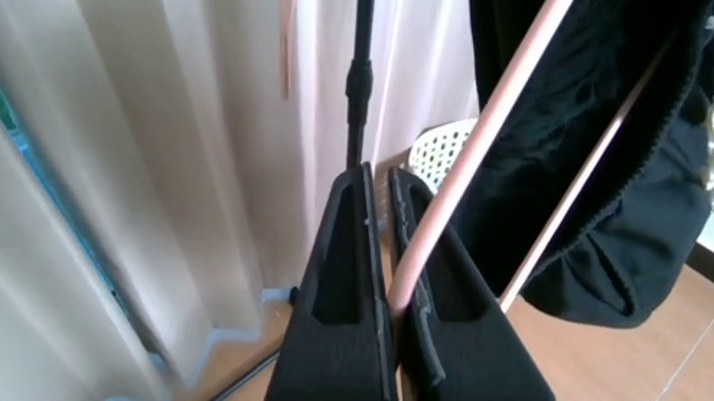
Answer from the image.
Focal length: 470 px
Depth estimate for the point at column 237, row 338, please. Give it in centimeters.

roughly 127.3 cm

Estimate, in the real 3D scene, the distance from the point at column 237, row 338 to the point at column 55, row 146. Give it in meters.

roughly 0.777 m

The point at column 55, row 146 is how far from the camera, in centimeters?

roughly 64.8 cm

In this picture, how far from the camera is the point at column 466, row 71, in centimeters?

roughly 119.5 cm

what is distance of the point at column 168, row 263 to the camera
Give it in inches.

roughly 38.1 in

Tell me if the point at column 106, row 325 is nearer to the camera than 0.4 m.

no

